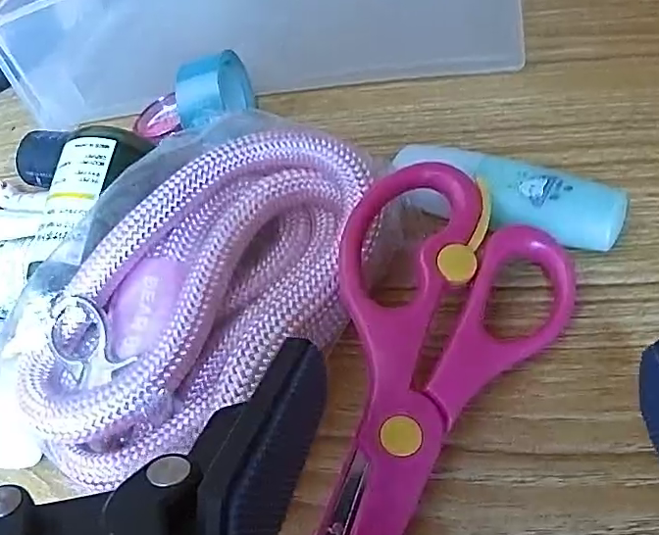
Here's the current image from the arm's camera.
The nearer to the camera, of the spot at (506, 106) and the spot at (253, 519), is the spot at (253, 519).
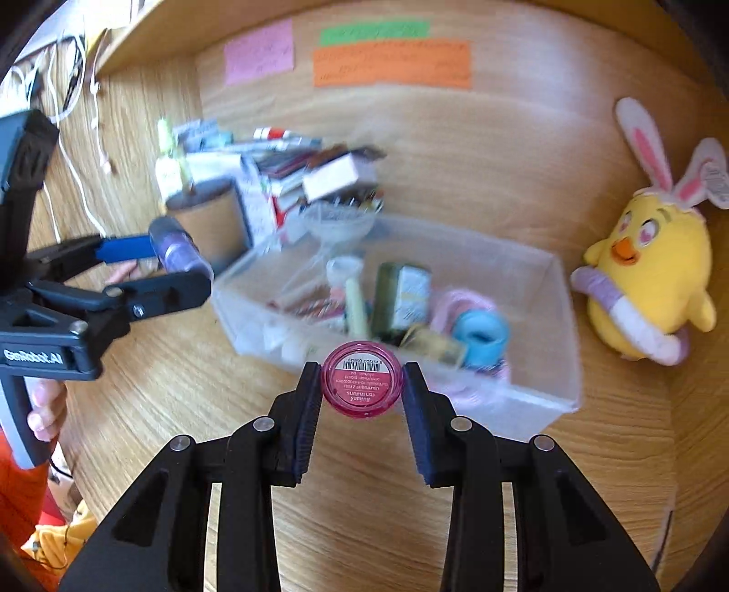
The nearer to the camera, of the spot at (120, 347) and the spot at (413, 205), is the spot at (120, 347).
